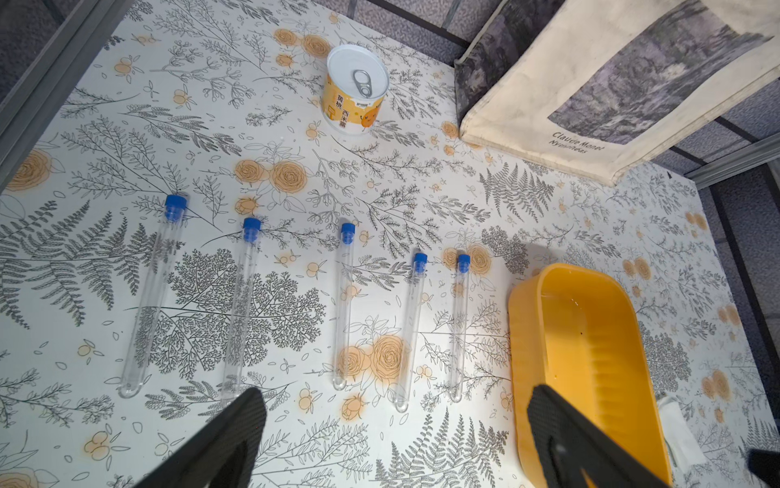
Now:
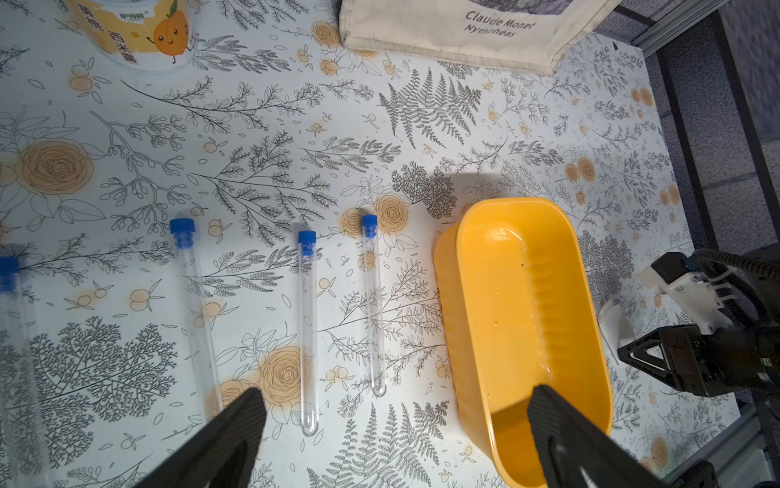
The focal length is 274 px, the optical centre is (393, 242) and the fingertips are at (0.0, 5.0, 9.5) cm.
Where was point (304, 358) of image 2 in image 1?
[404, 349]
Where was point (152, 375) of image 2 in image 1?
[308, 324]
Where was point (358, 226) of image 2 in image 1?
[454, 262]
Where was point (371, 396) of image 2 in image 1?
[447, 401]
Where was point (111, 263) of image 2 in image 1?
[302, 241]
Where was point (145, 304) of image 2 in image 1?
[315, 273]
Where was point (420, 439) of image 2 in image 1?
[481, 458]
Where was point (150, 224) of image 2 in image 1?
[328, 223]
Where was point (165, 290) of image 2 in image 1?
[327, 268]
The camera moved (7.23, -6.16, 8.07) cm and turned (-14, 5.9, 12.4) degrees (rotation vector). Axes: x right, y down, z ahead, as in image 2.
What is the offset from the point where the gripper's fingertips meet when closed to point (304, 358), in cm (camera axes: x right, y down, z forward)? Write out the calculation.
Match in image 1: (404, 349)
Lens distortion: small
Corrected for the turn = (404, 349) rotated by (14, -5.9, -12.4) degrees = (390, 276)
Disparity in x = 390 − 304 = 86 px
Pixels from centre = 390 − 393 = -3 px
Depth = (focal length × move right − pixels from centre × move ahead) / disparity = (274 × 7.23 − (-3) × 8.07) / 86 = (1981.02 − (-24.21)) / 86 = 2005.23 / 86 = 23.3 cm
Right of the camera ≈ -7.7 cm
Down from the camera ≈ 9.2 cm
Offset = (right, down, depth) − fingertips = (-7.7, 9.2, 23.3) − (0.0, 5.0, 9.5) = (-7.7, 4.2, 13.8) cm
Would the fingertips close on that exact spot? no
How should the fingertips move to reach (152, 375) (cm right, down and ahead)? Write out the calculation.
Match in image 1: (308, 324)
Lens distortion: small
Corrected for the turn = (308, 324) rotated by (14, -5.9, -12.4) degrees = (294, 276)
Disparity in x = 294 − 152 = 142 px
Pixels from centre = 294 − 393 = -99 px
Depth = (focal length × move right − pixels from centre × move ahead) / disparity = (274 × 7.23 − (-99) × 8.07) / 142 = (1981.02 − (-798.93)) / 142 = 2779.95 / 142 = 19.6 cm
Right of the camera ≈ -17.3 cm
Down from the camera ≈ 9.0 cm
Offset = (right, down, depth) − fingertips = (-17.3, 9.0, 19.6) − (0.0, 5.0, 9.5) = (-17.3, 4.0, 10.1) cm
Would the fingertips close on that exact spot? no
